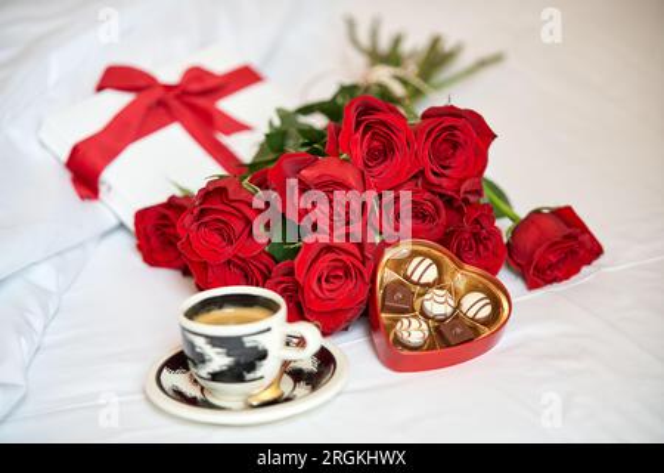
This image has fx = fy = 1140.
Work out which of the white gift box at (166, 144) and the bouquet of red roses at (371, 206) is closer to the camera.
Options: the white gift box | the bouquet of red roses
the bouquet of red roses
In this picture, how far from the camera is the patterned saucer at (292, 401)?
Options: 0.182m | 0.356m | 0.697m
0.697m
Depth estimate for the coffee cup at (239, 340), please.
Options: 0.389m | 0.683m
0.683m
